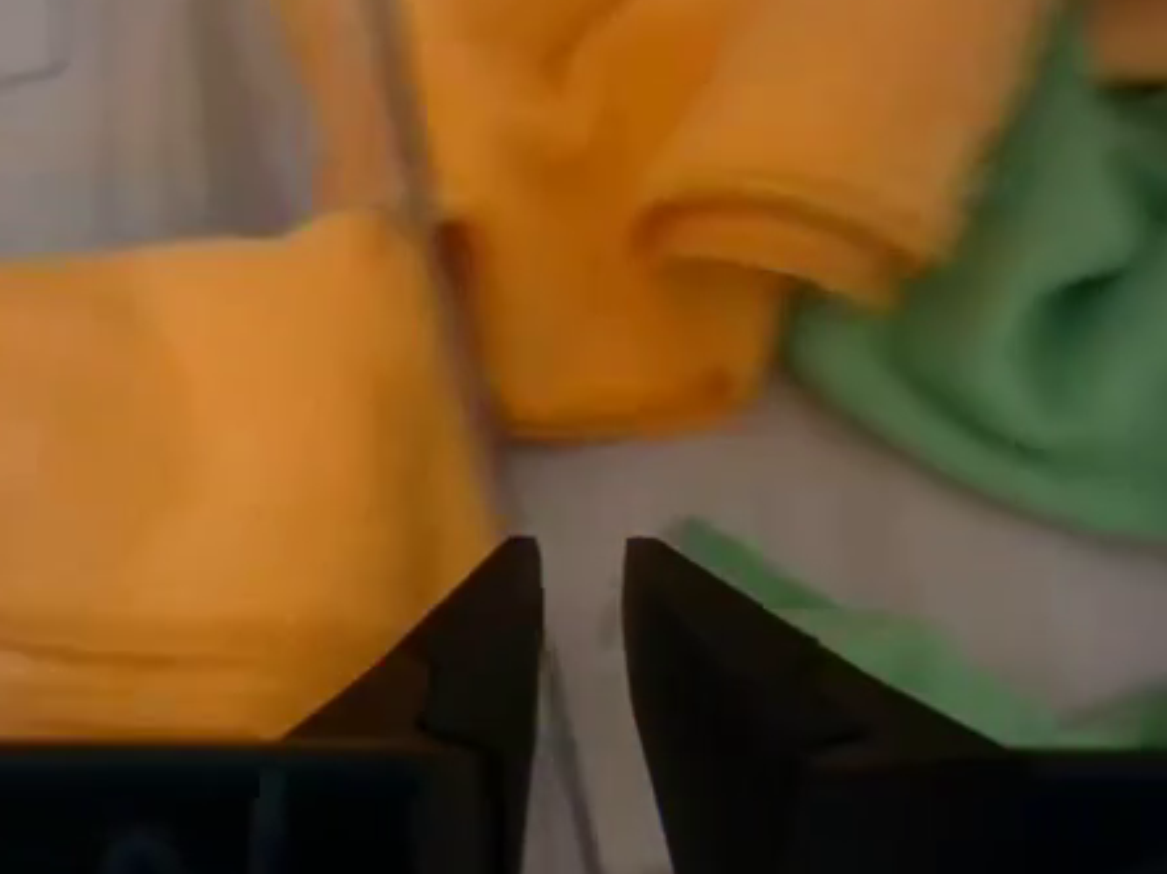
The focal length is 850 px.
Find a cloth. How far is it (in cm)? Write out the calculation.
Position in the image: (1097, 368)
Edges: (1067, 30), (1067, 520)
Apparent span = 520 - 30 = 490 px
True span ~ 10.6 cm
Depth = focal length * true span / apparent span = 850 * 10.6 / 490 = 18.4 cm
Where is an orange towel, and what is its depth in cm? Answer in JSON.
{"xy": [717, 119], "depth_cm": 14.5}
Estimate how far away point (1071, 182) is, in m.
0.175
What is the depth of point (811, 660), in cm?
7.1
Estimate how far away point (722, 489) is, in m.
0.196
